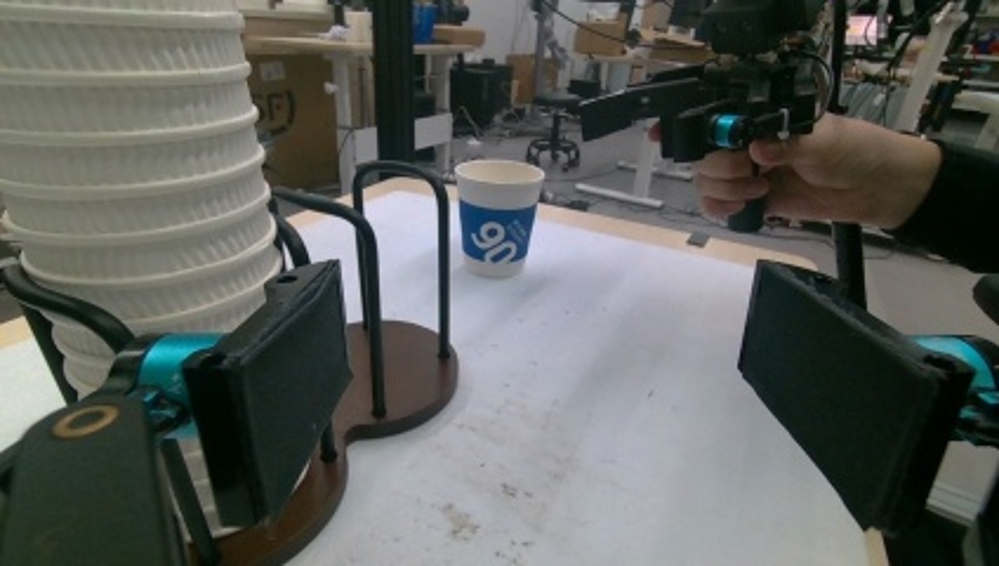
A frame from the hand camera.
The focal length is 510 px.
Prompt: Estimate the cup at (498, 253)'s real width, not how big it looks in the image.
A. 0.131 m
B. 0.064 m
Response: B.

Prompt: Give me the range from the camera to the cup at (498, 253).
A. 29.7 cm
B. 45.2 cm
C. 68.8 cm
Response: B.

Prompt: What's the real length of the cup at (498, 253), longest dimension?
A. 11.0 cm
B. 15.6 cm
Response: A.

